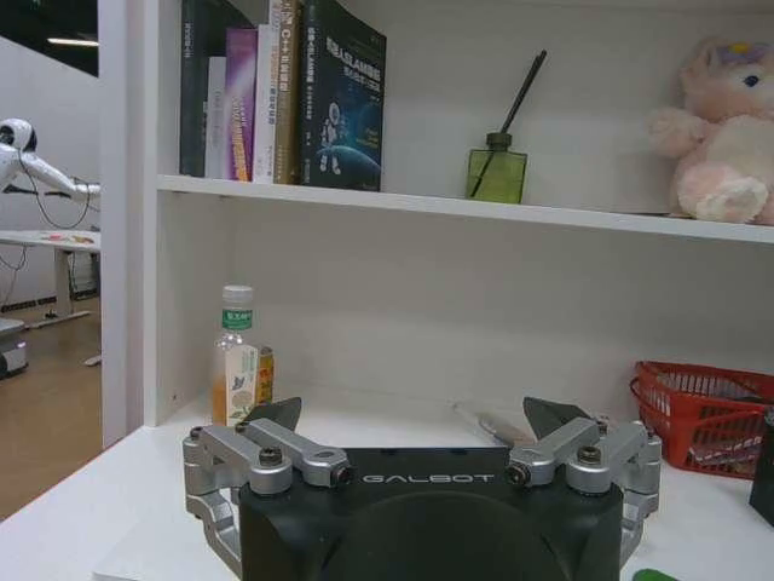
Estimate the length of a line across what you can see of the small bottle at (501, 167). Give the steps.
Real size ≈ 8.2 cm
Edges: (470, 164), (524, 170)
Size in pixels = √((524 - 470)² + (170 - 164)²) = 54 px
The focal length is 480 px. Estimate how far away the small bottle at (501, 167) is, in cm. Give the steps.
Distance from the camera = focal length · real size / size in pixels = 480 · 8.2 / 54 = 72.9 cm
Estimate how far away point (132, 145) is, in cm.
82.3
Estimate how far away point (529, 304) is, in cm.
79.0
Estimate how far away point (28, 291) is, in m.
4.027
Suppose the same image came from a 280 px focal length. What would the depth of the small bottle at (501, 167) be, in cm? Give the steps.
Distance from the camera = focal length · real size / size in pixels = 280 · 8.2 / 54 = 42.5 cm
